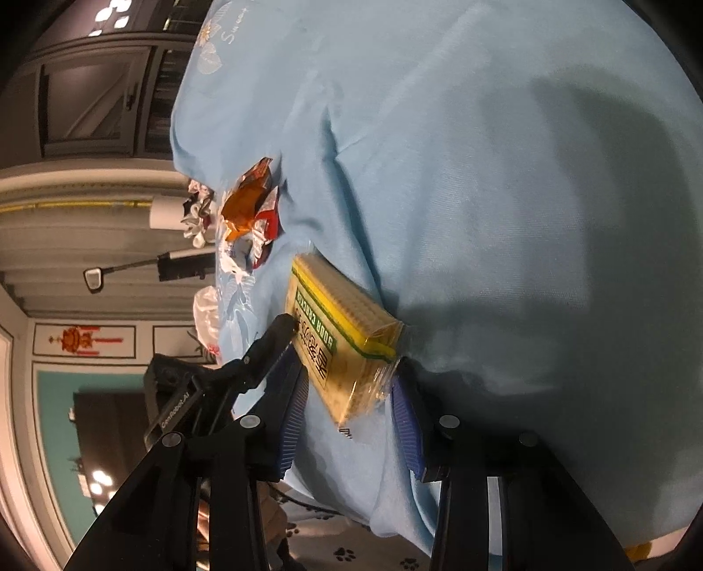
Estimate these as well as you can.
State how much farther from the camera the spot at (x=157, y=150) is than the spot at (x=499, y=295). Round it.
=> 89 cm
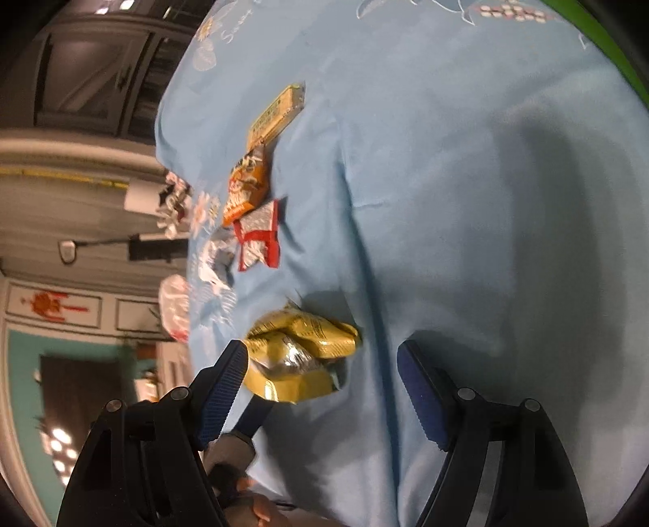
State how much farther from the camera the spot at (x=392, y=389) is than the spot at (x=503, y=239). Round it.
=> 3 cm
